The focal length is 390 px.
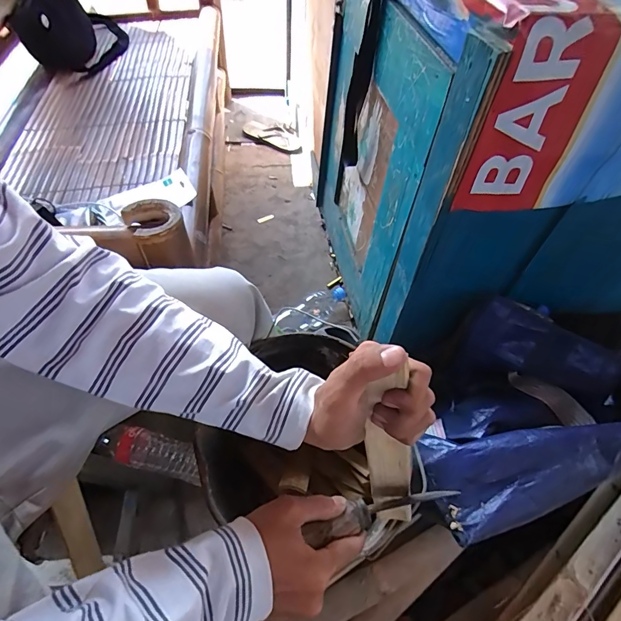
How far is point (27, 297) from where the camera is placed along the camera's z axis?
296mm

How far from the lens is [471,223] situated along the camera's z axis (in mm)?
560

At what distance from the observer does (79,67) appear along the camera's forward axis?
116.5 cm

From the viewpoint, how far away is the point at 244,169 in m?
1.491

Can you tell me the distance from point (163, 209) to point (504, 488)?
602 millimetres

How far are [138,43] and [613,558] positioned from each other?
1.782 metres

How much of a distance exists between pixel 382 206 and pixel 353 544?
59.2cm

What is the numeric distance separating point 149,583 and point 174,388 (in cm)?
13.9

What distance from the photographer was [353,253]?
3.338 feet

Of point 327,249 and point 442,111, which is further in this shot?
point 327,249

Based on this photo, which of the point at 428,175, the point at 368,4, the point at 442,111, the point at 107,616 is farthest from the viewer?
the point at 368,4

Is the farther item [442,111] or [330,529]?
[442,111]

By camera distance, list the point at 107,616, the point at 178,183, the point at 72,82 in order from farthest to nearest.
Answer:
the point at 72,82 > the point at 178,183 > the point at 107,616

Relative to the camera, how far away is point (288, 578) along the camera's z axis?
1.013ft

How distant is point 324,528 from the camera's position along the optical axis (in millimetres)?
359

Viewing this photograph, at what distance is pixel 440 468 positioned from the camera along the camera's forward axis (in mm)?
542

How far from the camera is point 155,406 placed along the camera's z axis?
333 mm

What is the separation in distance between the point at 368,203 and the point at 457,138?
0.400 m

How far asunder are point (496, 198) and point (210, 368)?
1.405 feet

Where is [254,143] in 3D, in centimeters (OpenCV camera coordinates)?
(-22.2, -66.8, 157.0)

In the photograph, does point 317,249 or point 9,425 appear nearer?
point 9,425

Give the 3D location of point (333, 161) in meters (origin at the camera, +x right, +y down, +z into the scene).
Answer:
(0.064, -0.407, 1.070)

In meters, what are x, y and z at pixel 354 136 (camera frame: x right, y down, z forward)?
(0.102, -0.401, 0.907)
